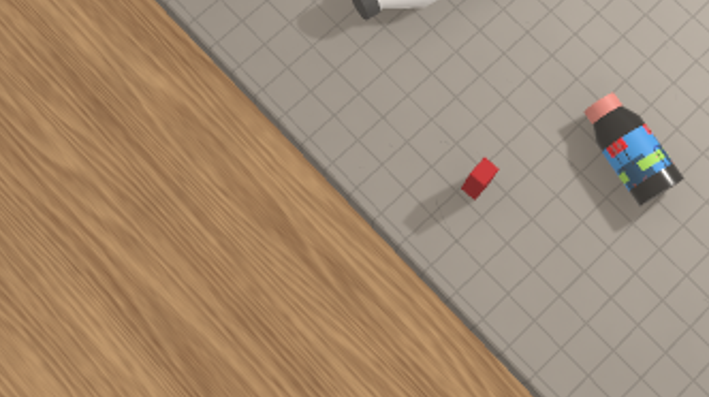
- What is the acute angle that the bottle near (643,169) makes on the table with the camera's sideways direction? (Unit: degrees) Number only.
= 59
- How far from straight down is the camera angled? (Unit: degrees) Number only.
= 13
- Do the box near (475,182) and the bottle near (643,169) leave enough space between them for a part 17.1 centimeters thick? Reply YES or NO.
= NO
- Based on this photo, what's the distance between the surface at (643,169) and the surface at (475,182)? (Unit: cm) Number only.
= 13.9
